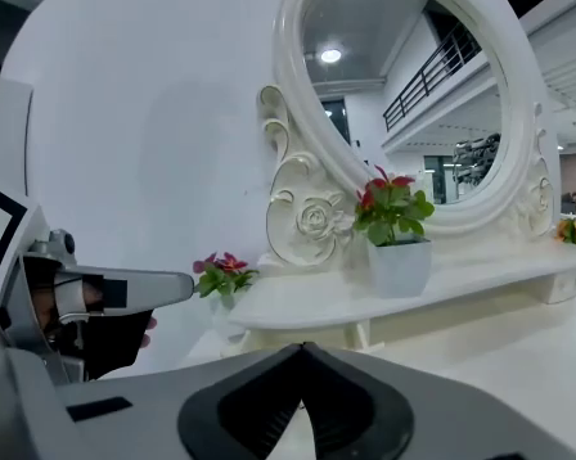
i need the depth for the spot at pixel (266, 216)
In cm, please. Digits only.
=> 31.1
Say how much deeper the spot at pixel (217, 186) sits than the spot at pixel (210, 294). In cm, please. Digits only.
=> 6.4
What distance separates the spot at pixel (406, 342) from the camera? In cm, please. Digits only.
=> 22.4
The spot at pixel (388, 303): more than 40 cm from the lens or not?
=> No
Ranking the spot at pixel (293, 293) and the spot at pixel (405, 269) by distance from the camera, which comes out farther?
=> spot at pixel (293, 293)
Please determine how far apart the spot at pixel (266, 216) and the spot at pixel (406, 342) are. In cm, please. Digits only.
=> 28.9
